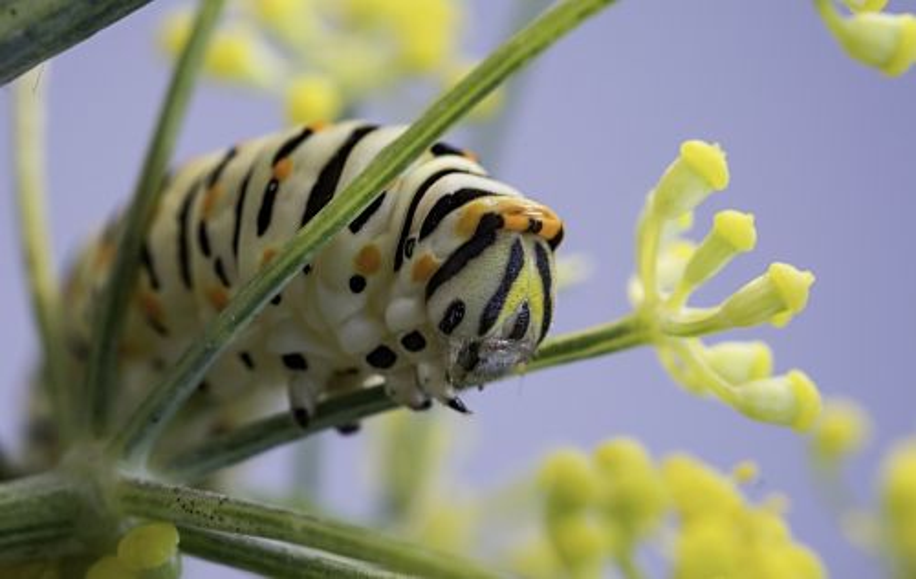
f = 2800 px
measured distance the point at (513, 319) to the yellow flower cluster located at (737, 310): 1 cm
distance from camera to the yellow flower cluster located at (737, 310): 11 cm
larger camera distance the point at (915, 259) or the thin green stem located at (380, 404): the point at (915, 259)
